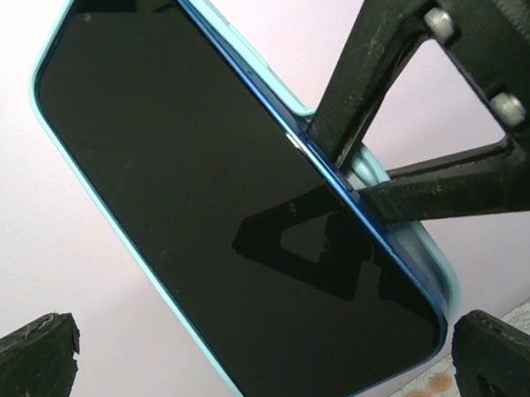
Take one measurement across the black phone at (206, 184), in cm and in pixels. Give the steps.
Real size ≈ 14.4 cm
Endpoints: (68, 12), (368, 386)
Size in the image = sqrt((368 - 68)^2 + (386 - 12)^2) = 479 px
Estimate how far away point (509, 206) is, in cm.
8.0
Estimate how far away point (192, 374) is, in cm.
45.8
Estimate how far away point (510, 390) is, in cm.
7.4
